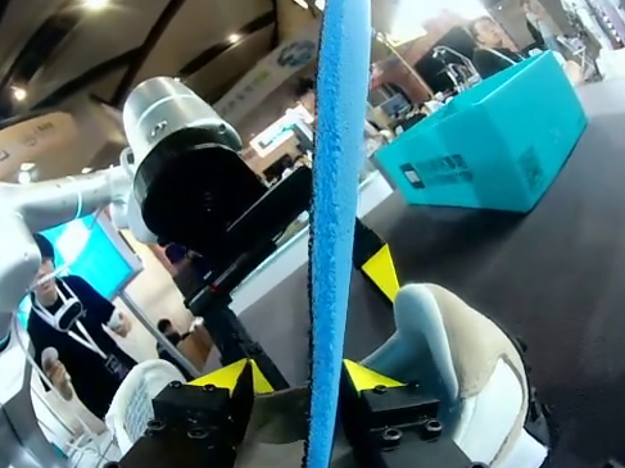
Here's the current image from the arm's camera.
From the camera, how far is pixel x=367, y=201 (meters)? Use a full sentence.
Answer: The depth of pixel x=367, y=201 is 1.241 m.
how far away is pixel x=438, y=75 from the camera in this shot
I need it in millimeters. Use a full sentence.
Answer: The estimated depth of pixel x=438, y=75 from the camera is 4748 mm.
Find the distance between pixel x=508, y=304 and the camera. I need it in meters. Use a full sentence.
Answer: Relative to the camera, pixel x=508, y=304 sits at a depth of 0.181 m.
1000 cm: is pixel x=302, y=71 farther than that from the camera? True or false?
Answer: False
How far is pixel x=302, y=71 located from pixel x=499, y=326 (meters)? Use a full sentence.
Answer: The distance of pixel x=302, y=71 from pixel x=499, y=326 is about 7.068 m.
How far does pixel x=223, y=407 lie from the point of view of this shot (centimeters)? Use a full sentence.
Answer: The estimated depth of pixel x=223, y=407 from the camera is 6.7 cm.
